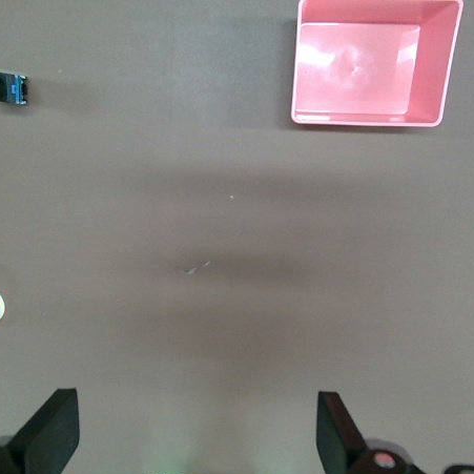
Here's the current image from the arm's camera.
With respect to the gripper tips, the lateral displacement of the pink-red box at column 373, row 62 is 169 mm to the right.
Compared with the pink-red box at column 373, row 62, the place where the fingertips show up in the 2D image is lower.
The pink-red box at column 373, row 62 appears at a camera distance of 434 mm.
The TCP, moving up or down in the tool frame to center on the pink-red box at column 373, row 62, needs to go 232 mm up.
